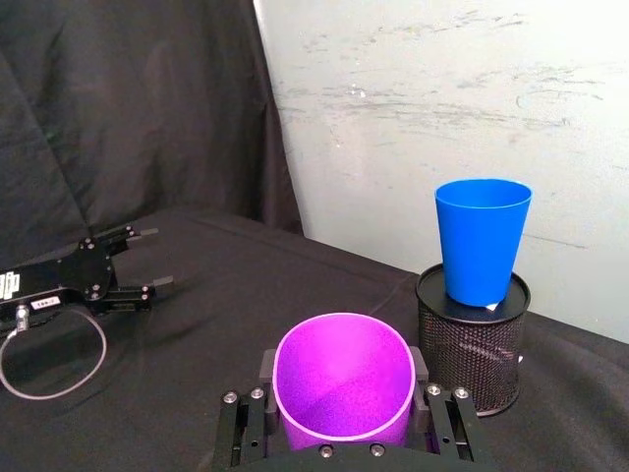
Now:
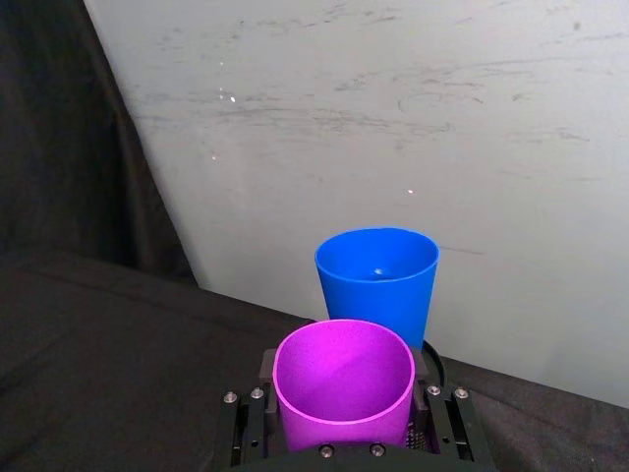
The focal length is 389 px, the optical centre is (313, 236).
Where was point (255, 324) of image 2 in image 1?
[368, 271]
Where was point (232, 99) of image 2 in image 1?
[362, 94]
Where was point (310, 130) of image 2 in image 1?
[429, 123]
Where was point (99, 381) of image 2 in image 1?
[248, 293]
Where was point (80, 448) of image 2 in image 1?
[238, 329]
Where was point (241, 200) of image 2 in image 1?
[357, 184]
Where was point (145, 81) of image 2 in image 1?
[289, 78]
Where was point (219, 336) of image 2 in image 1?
[339, 276]
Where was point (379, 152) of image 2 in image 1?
[493, 145]
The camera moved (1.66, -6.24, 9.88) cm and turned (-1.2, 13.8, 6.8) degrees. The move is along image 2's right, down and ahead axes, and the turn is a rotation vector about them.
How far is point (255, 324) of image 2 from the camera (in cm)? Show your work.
Match in image 1: (368, 271)
Lens distortion: small
Corrected for the turn = (368, 271) rotated by (1.2, -13.8, -6.8) degrees = (277, 261)
Shift in y = 261 - 324 = -63 px
Pixels from centre = 261 - 236 = 25 px
Depth = (focal length × move down - pixels from centre × move ahead) / shift = (389 × (-6.24) - 25 × 9.88) / (-63) = (-2427.36 - 247) / (-63) = -2674.36 / (-63) = 42.5 cm
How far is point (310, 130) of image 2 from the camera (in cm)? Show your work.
Match in image 1: (429, 123)
Lens distortion: small
Corrected for the turn = (429, 123) rotated by (1.2, -13.8, -6.8) degrees = (319, 111)
Shift in y = 111 - 130 = -19 px
Pixels from centre = 111 - 236 = -125 px
Depth = (focal length × move down - pixels from centre × move ahead) / shift = (389 × (-6.24) - (-125) × 9.88) / (-19) = (-2427.36 - (-1235)) / (-19) = -1192.36 / (-19) = 62.8 cm
